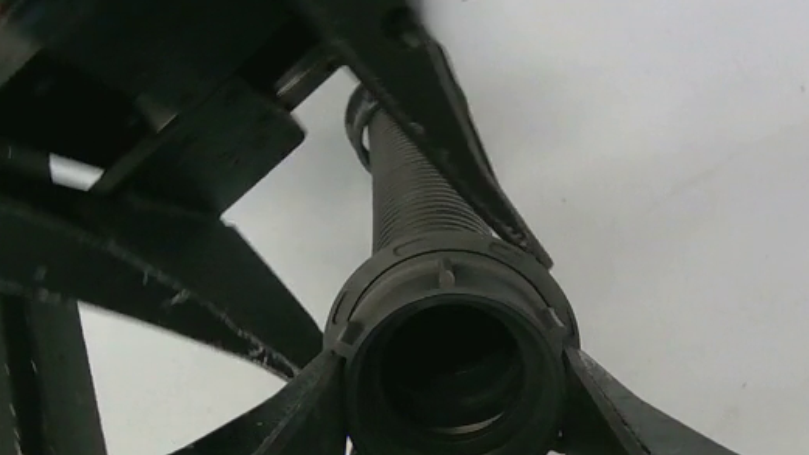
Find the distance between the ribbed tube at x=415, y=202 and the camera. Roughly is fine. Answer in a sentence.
It's 8 inches away.
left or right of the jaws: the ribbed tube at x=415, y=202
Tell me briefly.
Confirmed: left.
